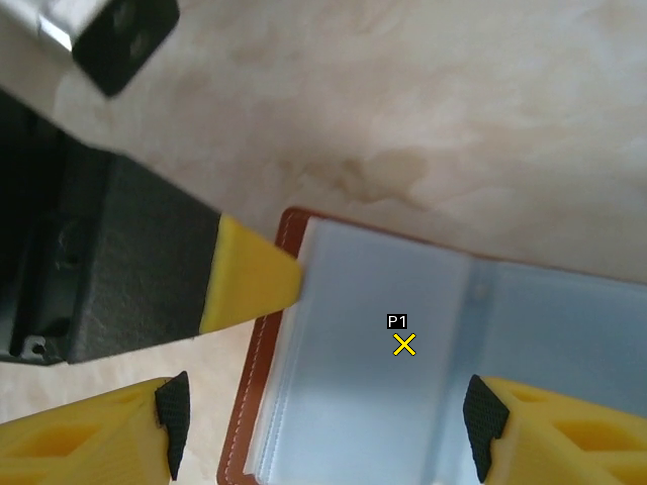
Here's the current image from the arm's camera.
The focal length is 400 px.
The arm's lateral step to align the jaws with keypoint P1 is 0.028 m right.
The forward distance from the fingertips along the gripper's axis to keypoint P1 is 0.043 m.
